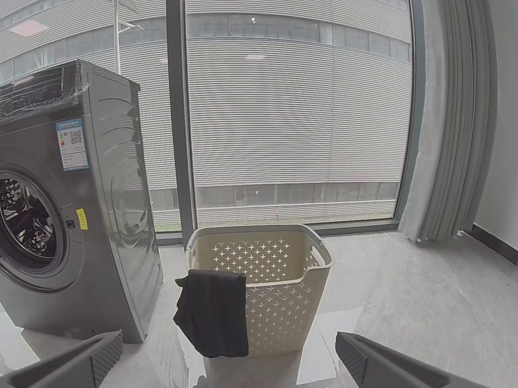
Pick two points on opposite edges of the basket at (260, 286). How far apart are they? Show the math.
True size ≈ 41.7 cm
Edges: (257, 225), (265, 355)
Size in pixels = √((265 - 257)² + (355 - 225)²) = 130 px
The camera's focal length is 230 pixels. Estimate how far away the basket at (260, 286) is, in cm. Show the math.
Distance from the camera = focal length × true size / size in pixels = 230 × 41.7 / 130 = 73.8 cm
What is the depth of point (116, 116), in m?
0.56
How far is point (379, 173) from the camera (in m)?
1.32
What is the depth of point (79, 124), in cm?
41.2
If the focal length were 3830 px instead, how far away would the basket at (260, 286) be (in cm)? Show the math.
Distance from the camera = focal length × true size / size in pixels = 3830 × 41.7 / 130 = 1228.5 cm
